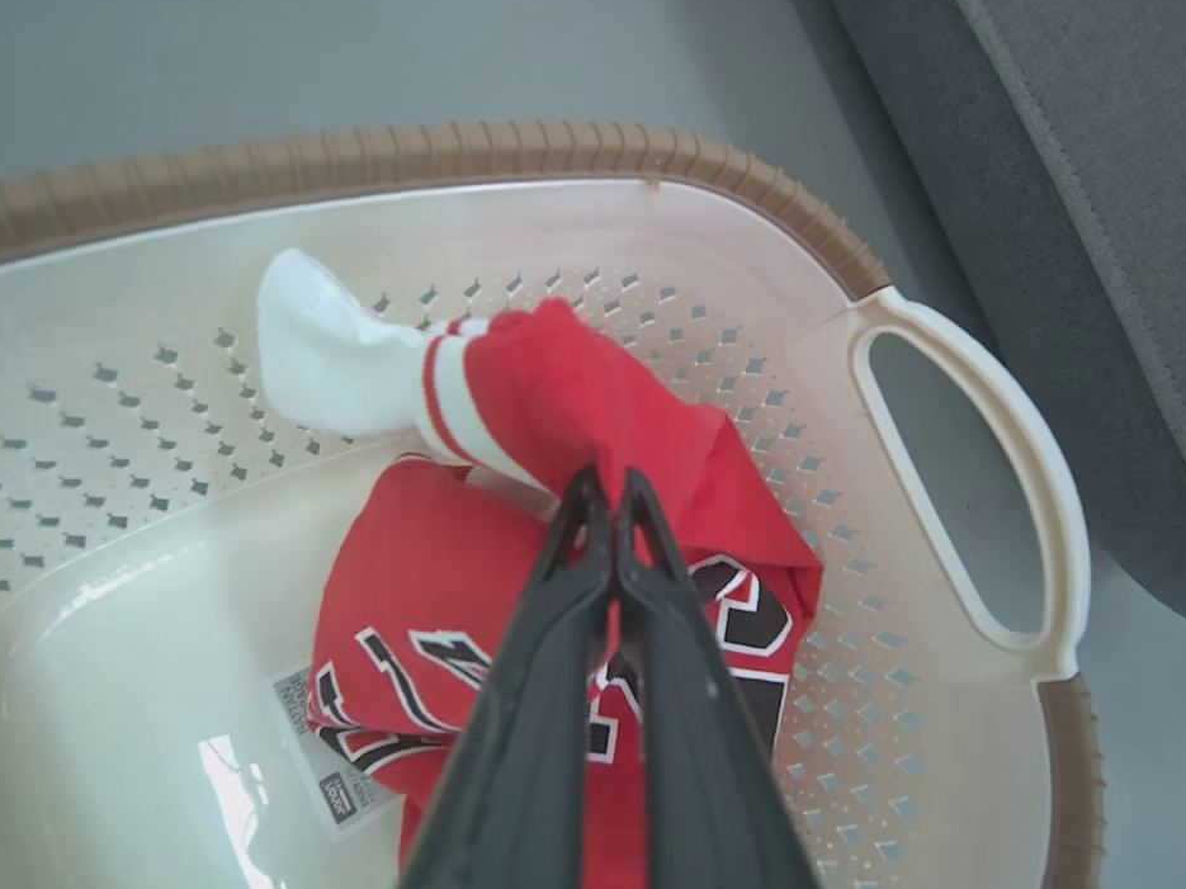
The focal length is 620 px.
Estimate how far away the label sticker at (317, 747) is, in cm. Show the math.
Actual size: about 6.6 cm
Edges: (272, 680), (367, 822)
Size in pixels = sqrt((367 - 272)^2 + (822 - 680)^2) = 171 px
Distance from the camera = focal length * actual size / size in pixels = 620 * 6.6 / 171 = 23.9 cm
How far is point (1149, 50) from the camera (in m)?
0.254
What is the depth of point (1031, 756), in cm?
17.1
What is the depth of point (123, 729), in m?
0.206
